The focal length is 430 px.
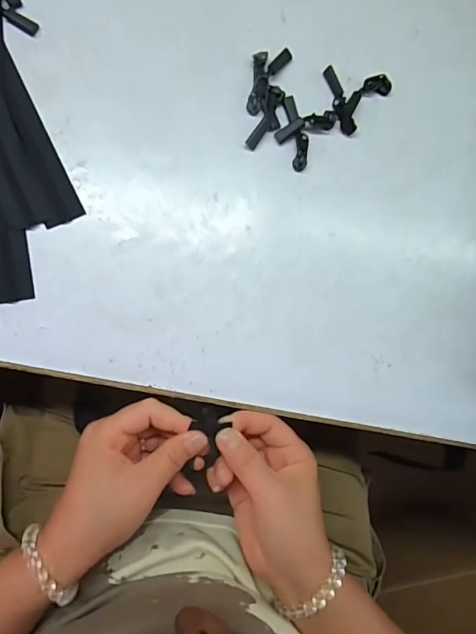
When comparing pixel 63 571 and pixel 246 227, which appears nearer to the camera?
pixel 63 571

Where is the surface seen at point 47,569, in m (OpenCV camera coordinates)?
(-0.121, 0.161, 0.265)

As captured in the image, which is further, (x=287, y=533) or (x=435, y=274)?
(x=435, y=274)

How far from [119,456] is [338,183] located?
0.871ft

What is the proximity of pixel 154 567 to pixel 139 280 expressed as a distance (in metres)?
0.213

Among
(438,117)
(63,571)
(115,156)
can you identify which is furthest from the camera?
(438,117)

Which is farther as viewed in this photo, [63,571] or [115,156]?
[115,156]

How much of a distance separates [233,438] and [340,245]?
172mm

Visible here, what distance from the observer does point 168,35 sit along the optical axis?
0.332m

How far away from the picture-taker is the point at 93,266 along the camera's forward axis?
1.033 feet

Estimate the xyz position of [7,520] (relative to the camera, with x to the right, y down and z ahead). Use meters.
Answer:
(-0.214, 0.189, 0.387)

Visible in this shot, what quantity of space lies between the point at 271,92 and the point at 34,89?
0.176 metres

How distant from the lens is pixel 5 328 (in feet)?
0.994

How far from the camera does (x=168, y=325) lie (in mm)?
321

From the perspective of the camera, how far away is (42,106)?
12.31 inches

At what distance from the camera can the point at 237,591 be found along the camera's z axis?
0.961 ft

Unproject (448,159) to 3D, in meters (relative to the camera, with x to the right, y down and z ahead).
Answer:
(0.172, -0.128, 0.357)

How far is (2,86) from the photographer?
0.306 meters

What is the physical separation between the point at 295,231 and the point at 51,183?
7.35 inches

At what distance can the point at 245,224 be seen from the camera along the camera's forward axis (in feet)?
1.087

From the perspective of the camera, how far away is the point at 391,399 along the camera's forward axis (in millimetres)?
346

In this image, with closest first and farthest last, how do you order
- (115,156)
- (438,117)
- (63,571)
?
(63,571) → (115,156) → (438,117)

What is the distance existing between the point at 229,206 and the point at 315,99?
4.35 inches
